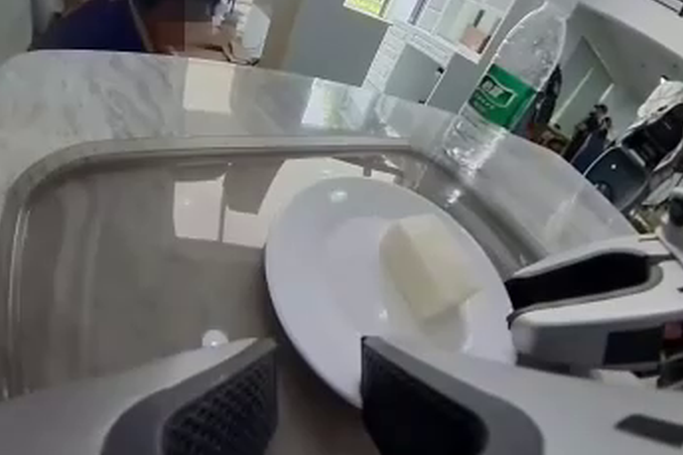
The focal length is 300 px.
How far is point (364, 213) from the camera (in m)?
0.161
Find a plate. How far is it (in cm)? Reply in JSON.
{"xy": [330, 291], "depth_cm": 12.9}
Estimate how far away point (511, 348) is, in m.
0.138
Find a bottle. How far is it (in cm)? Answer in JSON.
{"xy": [529, 54], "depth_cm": 26.4}
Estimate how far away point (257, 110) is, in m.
0.268
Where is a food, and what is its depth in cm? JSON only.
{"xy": [423, 263], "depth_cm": 14.1}
